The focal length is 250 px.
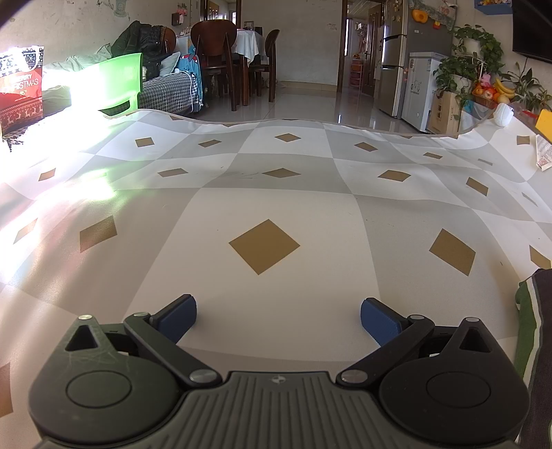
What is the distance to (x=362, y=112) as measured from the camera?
2419mm

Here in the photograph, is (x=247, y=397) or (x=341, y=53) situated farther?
(x=341, y=53)

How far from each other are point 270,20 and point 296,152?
4.397 meters

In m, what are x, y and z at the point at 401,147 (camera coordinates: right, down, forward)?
(0.295, -0.219, 0.534)

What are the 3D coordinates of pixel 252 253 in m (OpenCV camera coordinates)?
(-0.019, 0.010, 0.195)

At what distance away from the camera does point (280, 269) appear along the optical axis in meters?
0.182

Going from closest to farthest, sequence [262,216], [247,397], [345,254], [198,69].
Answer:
[247,397], [345,254], [262,216], [198,69]

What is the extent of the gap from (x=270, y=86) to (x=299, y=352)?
9.158 feet

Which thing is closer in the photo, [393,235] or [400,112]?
[393,235]

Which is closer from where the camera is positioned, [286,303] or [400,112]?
[286,303]

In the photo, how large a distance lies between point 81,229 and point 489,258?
16.50 inches

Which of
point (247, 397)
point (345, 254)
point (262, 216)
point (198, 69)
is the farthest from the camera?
point (198, 69)

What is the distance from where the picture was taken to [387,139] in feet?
1.909

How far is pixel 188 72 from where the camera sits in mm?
1459

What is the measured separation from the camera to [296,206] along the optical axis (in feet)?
0.799

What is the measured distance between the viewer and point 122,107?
663 millimetres

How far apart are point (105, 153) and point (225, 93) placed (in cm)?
259.0

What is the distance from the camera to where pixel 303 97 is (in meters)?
2.850

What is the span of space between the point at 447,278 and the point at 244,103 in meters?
2.428

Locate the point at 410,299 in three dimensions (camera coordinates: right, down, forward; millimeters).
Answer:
(92, 41, 157)

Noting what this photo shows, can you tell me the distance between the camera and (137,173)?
0.375 m

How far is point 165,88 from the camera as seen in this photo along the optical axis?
1.199 m

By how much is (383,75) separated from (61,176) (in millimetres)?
3157
